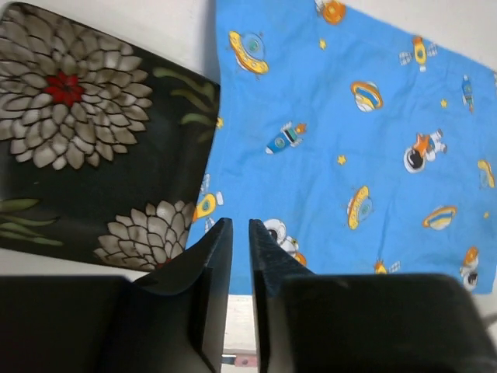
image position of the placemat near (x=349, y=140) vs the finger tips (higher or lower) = higher
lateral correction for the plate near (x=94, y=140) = left
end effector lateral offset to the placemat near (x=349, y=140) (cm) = right 13.1
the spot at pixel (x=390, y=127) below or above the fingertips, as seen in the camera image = above
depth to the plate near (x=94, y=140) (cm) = 27.4
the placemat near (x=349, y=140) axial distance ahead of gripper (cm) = 20.8
